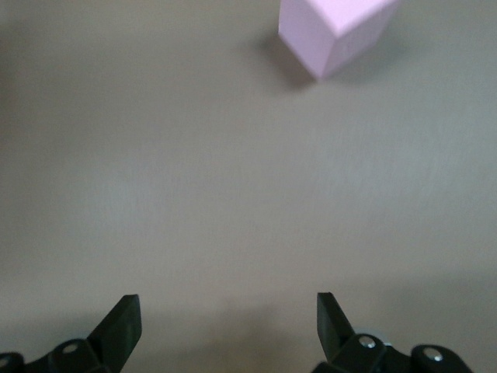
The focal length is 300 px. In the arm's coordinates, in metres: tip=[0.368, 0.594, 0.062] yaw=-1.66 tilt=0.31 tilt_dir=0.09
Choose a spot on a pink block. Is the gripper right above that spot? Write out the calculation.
Pink block: at (327, 33)
Going straight down, the gripper lands at: (240, 282)
Gap right in the image ≈ 0.065 m
Gap up in the image ≈ 0.166 m
Image right, in the arm's axes = (cos(yaw), sin(yaw)) = (cos(-1.66), sin(-1.66)) = (-0.089, -0.996)
Image up, in the arm's axes = (-sin(yaw), cos(yaw)) = (0.996, -0.089)
Move = gap right × image right + gap up × image up = 0.065 × (-0.089, -0.996) + 0.166 × (0.996, -0.089) = (0.160, -0.080) m
New position = tip + move = (0.368, 0.594) + (0.160, -0.080) = (0.528, 0.514) m
Distance to move = √(0.160² + (-0.080)²) = 0.179 m
Lined up (within 0.02 m)? 0.179 ≥ 0.02, so no
